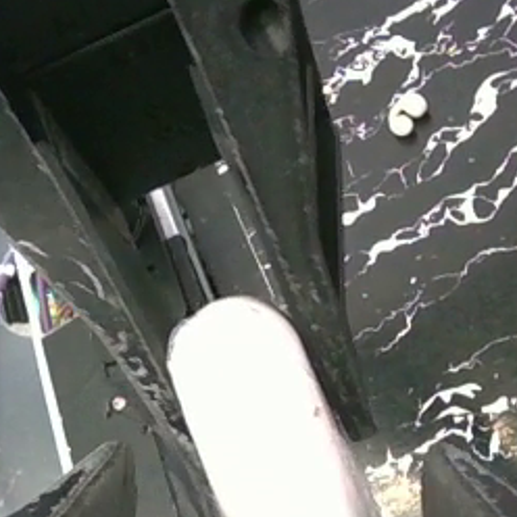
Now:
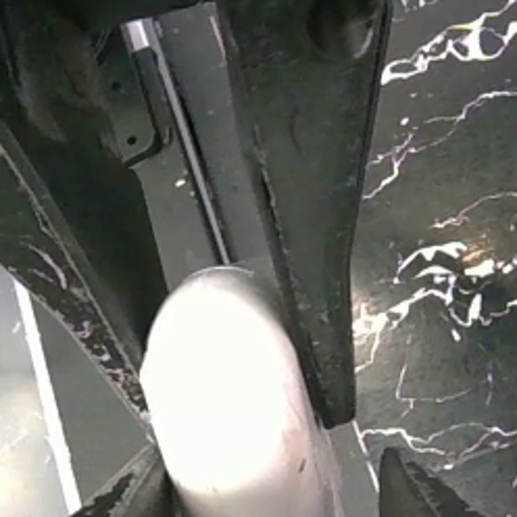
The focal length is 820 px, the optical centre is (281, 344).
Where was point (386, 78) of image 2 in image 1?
[393, 242]
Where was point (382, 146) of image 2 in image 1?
[395, 304]
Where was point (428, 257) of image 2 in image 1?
[446, 399]
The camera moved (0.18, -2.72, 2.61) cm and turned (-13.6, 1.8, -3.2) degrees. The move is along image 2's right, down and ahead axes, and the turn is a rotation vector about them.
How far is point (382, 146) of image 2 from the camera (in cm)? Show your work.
Same point in image 1: (395, 304)
Lens distortion: small
With the camera's turn undone = (395, 304) rotated by (13.6, -1.8, 3.2) degrees = (380, 110)
Disparity in y = 110 − 146 = -36 px
Pixels from centre = 110 − 344 = -234 px
Depth = (focal length × move down − pixels from centre × move ahead) / disparity = (820 × (-2.72) − (-234) × 2.61) / (-36) = (-2230.4 − (-610.74)) / (-36) = -1619.66 / (-36) = 45.0 cm
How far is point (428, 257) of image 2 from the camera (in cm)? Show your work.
Same point in image 1: (446, 399)
Lens distortion: small
With the camera's turn undone = (446, 399) rotated by (13.6, -1.8, 3.2) degrees = (423, 212)
Disparity in y = 212 − 257 = -45 px
Pixels from centre = 212 − 344 = -132 px
Depth = (focal length × move down − pixels from centre × move ahead) / disparity = (820 × (-2.72) − (-132) × 2.61) / (-45) = (-2230.4 − (-344.52)) / (-45) = -1885.88 / (-45) = 41.9 cm
